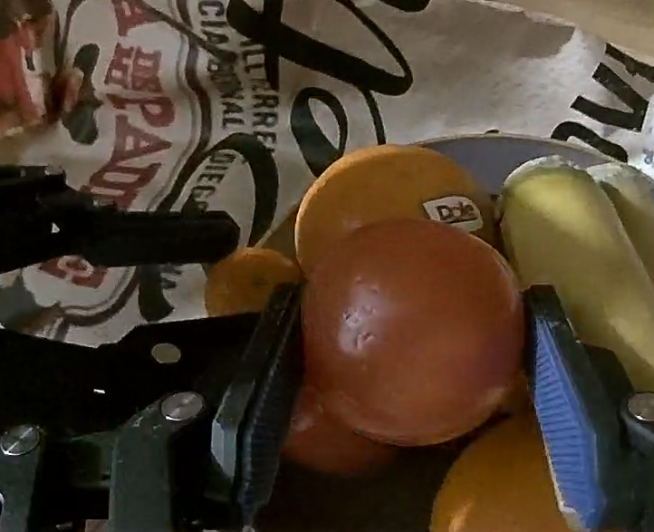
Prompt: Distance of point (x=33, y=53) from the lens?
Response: 0.271 metres

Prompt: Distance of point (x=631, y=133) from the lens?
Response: 0.230 metres

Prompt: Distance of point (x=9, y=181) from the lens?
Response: 0.161 metres

